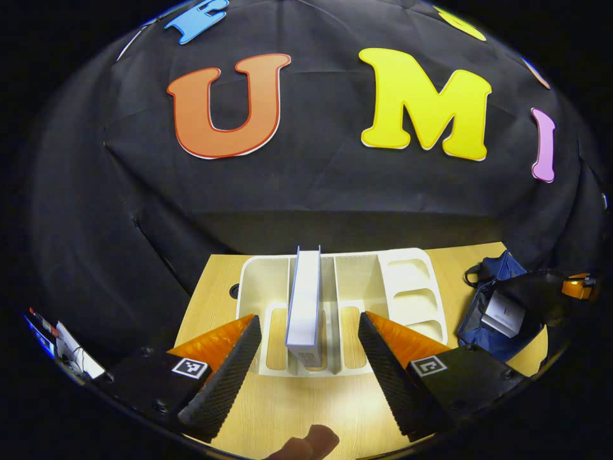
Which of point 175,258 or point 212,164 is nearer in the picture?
point 212,164

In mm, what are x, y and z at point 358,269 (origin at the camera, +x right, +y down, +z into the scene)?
(98, 86, 365)

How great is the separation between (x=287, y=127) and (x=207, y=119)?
16.3 cm

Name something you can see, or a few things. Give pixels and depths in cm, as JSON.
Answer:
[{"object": "book", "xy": [304, 305], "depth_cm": 19.5}]

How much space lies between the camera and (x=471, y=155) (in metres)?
0.328

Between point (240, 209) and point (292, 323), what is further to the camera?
point (240, 209)

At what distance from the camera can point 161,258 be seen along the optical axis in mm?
587

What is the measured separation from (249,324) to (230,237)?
434mm

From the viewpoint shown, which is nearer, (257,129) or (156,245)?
(257,129)

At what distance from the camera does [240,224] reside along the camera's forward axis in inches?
19.25

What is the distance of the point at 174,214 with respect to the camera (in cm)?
47.8

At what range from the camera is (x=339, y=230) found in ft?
1.619

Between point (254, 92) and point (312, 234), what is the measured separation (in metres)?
0.389

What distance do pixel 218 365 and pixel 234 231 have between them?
46.3cm

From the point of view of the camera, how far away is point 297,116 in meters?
0.318

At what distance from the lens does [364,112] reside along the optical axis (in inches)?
12.11

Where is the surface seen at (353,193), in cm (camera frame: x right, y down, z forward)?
(10.2, -9.0, 42.7)

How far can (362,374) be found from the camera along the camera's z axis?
0.972ft
